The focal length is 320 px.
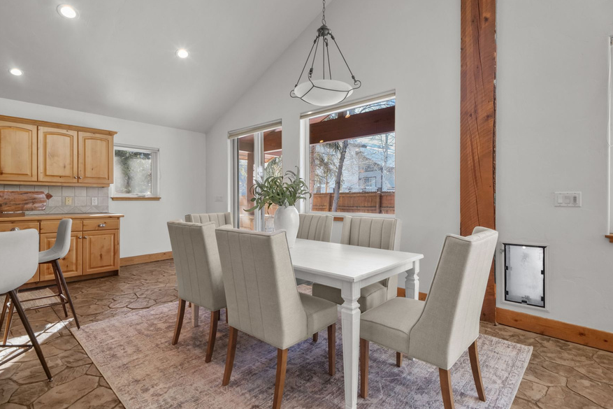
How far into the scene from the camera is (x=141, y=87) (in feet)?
14.1

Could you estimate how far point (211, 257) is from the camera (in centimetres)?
204

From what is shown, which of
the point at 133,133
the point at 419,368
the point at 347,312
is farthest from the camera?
the point at 133,133

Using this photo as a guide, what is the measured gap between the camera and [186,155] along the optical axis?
5746 mm

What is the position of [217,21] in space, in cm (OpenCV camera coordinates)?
(-103, -211, 368)

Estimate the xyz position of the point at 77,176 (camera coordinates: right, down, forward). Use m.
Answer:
(-3.01, -0.37, 4.23)

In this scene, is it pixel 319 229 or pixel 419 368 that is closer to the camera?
pixel 419 368

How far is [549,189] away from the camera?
2.46m

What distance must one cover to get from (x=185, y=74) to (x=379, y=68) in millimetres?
2588

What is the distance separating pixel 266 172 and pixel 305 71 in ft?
5.20

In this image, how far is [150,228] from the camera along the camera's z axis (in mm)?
5268

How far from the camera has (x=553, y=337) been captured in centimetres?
246

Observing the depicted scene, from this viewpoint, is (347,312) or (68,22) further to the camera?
(68,22)

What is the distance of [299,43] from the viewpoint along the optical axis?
429 cm

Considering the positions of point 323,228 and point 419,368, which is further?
point 323,228

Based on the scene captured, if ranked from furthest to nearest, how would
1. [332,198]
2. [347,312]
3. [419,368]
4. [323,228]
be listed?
[332,198], [323,228], [419,368], [347,312]

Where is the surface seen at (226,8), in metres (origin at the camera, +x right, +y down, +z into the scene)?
(-0.89, -2.19, 3.57)

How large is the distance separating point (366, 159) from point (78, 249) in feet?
12.3

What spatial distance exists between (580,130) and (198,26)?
382cm

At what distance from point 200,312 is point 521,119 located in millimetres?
3292

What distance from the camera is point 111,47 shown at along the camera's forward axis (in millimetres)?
3598

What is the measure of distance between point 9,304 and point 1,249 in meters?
1.47

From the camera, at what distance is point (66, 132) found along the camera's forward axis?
4139 millimetres
